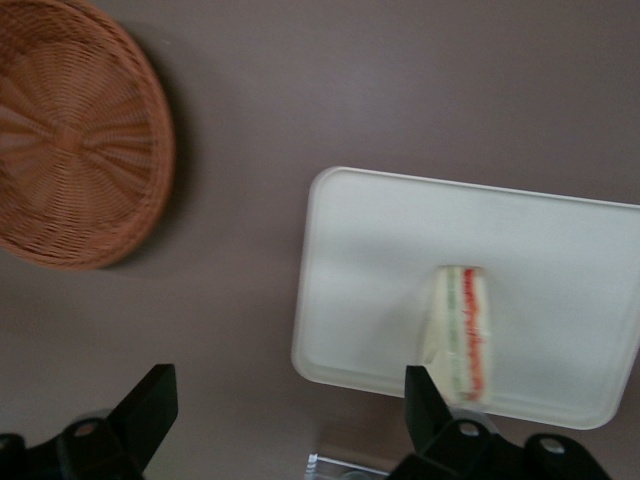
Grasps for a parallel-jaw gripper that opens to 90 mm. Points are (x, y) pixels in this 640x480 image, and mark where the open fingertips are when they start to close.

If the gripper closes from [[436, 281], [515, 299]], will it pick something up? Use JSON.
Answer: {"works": false, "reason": "slips"}

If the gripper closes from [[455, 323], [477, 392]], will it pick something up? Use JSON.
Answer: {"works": false, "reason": "slips"}

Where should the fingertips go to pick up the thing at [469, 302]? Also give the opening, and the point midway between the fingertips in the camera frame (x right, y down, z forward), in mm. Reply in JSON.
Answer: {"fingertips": [[422, 364], [510, 364]], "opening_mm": 85, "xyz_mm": [144, 120, 389]}

